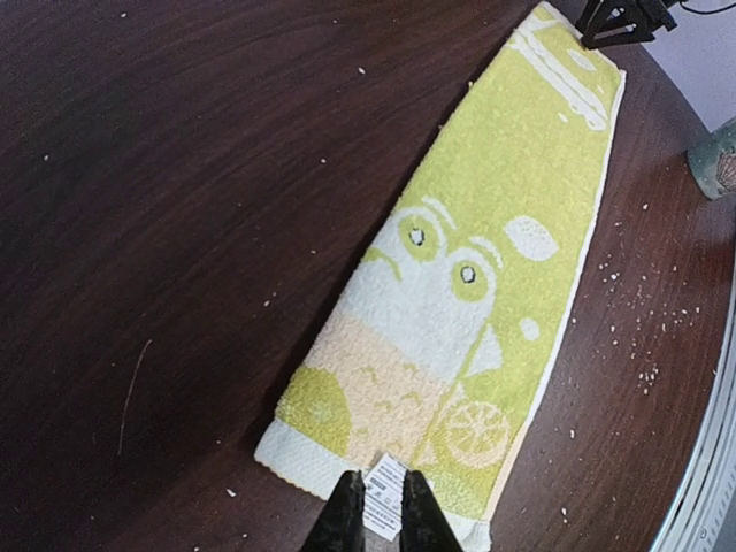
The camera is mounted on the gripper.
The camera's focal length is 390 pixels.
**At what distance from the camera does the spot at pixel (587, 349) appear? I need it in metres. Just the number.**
0.227

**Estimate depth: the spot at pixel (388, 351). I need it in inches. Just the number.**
7.2

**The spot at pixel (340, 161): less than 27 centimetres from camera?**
yes

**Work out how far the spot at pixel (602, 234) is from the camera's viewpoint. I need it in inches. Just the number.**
10.2

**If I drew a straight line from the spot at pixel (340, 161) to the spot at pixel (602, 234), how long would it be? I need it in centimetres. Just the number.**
20.0

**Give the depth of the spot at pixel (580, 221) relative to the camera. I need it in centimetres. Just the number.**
24.4

